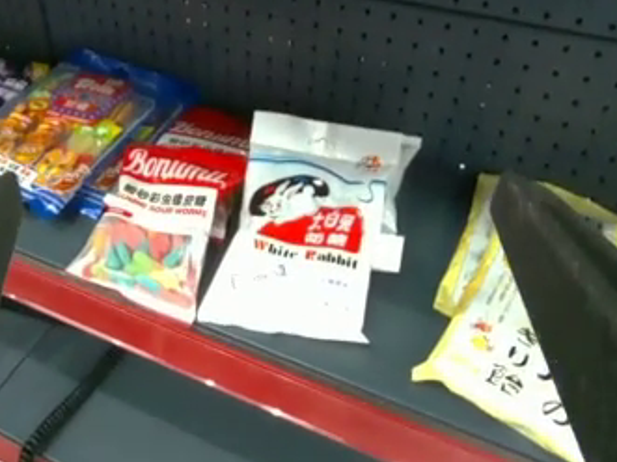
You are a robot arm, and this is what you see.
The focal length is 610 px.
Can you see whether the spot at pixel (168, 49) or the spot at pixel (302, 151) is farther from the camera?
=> The spot at pixel (168, 49), I'd say.
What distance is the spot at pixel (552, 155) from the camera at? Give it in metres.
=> Approximately 0.625 m.
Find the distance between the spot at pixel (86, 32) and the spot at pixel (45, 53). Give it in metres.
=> Just about 0.087 m.
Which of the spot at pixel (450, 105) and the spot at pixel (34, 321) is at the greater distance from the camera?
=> The spot at pixel (34, 321) is further.
